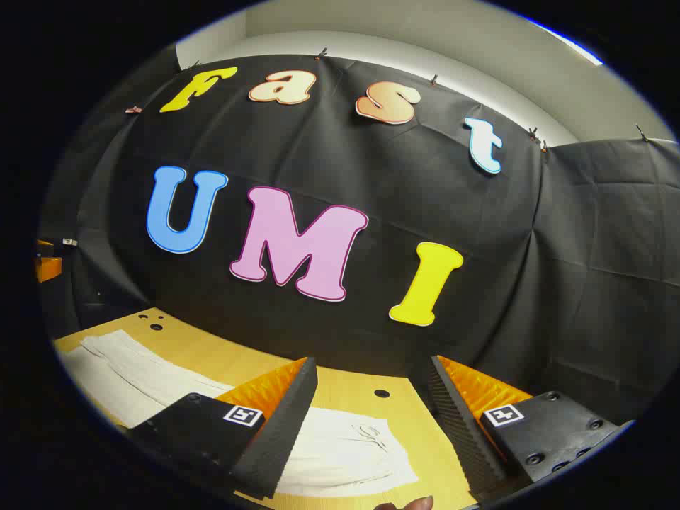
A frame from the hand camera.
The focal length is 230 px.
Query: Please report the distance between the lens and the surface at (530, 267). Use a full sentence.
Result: Judging by eye, the surface at (530, 267) is 0.638 m from the camera.
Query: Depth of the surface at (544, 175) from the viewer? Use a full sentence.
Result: The camera is separated from the surface at (544, 175) by 0.652 m.
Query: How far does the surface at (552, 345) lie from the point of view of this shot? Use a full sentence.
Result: The photo places the surface at (552, 345) at a depth of 0.465 m.
